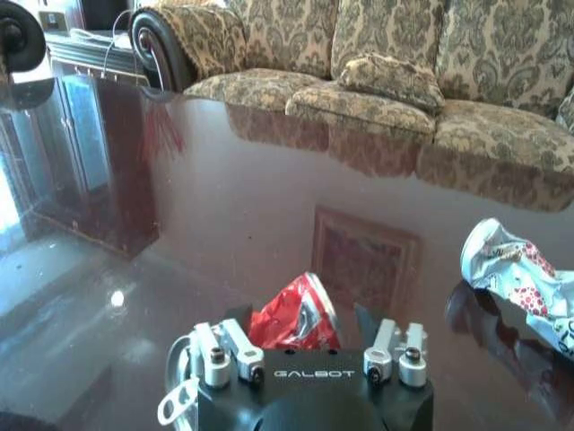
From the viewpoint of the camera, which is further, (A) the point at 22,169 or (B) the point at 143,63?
(B) the point at 143,63

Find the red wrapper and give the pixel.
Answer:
(293, 317)

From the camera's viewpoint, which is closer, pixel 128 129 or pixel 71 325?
pixel 71 325

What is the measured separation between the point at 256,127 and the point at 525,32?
1.33 m

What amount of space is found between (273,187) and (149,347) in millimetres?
278

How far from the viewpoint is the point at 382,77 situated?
46.81 inches

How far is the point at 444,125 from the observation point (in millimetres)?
1075

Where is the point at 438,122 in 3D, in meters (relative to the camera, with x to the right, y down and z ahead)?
(0.561, -0.274, 1.104)

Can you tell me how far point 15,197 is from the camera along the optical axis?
0.40 metres

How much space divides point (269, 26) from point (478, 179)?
1477 millimetres

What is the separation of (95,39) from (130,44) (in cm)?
35.4

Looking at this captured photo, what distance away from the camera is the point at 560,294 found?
0.827 ft

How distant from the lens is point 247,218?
15.82 inches

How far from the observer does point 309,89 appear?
1.22 metres

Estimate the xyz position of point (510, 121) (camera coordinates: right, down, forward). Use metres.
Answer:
(0.849, -0.280, 1.118)

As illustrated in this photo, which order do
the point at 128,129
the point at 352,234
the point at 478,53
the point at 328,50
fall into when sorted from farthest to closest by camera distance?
the point at 328,50 > the point at 478,53 > the point at 128,129 > the point at 352,234

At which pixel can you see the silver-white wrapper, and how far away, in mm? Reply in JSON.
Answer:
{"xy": [519, 271], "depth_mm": 279}

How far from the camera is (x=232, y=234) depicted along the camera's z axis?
0.37 meters

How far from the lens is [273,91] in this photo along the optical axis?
127.2 cm
